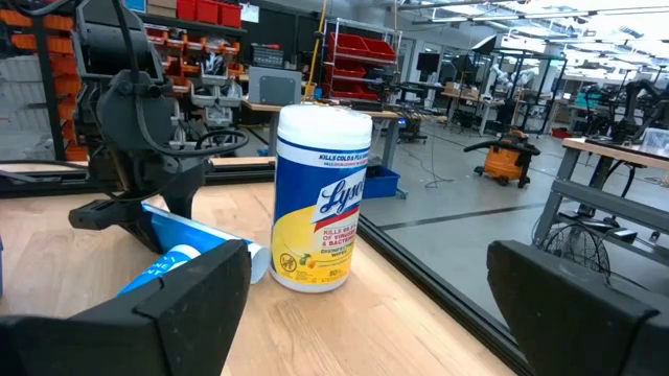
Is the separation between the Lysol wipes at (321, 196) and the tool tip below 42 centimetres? Yes
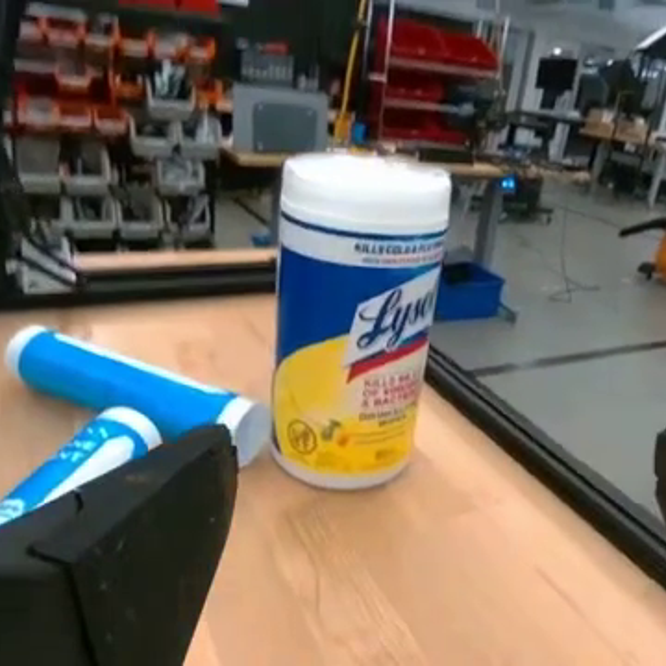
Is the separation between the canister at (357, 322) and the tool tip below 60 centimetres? Yes
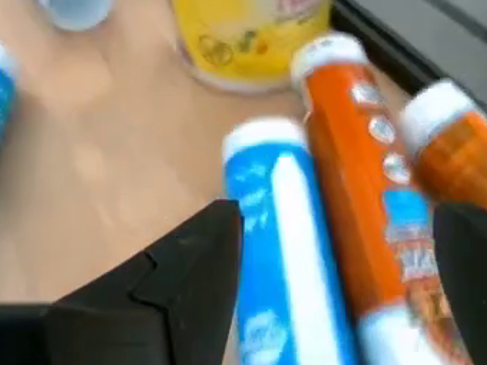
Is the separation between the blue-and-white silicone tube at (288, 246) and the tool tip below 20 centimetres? Yes
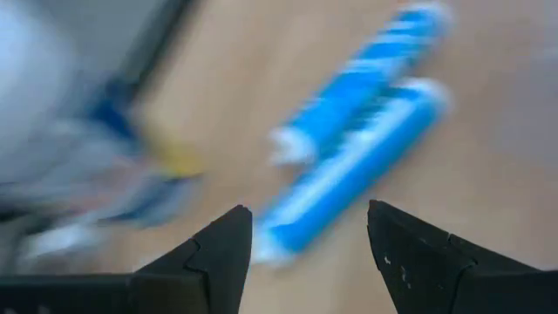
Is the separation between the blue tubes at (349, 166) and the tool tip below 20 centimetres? Yes
